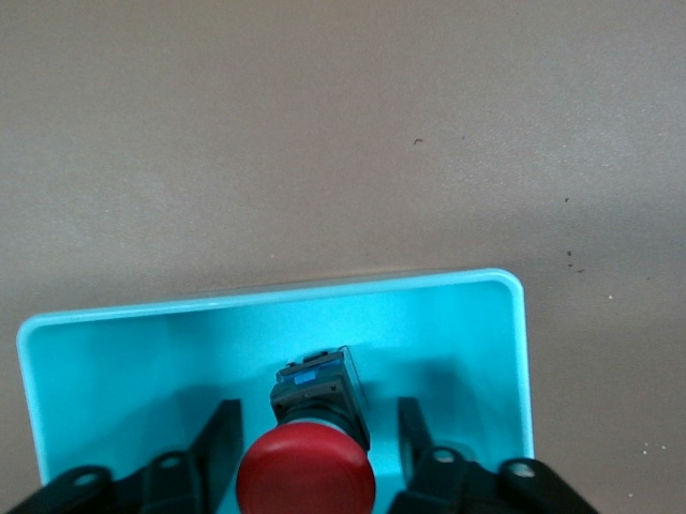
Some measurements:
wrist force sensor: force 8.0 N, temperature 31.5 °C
Prompt: how far away is the blue bin located at <130, 344> from the red button located at <306, 472>
Response: 0.087 m

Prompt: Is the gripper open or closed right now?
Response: The gripper is open, with a gap between its two fingers.

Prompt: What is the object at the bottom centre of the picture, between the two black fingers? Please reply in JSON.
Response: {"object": "red push button with a black base"}

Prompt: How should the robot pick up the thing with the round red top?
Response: Grip it gently but firmly by its sides and lift it straight up so it doesn't catch on anything.

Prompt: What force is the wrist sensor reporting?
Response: 8.0 N

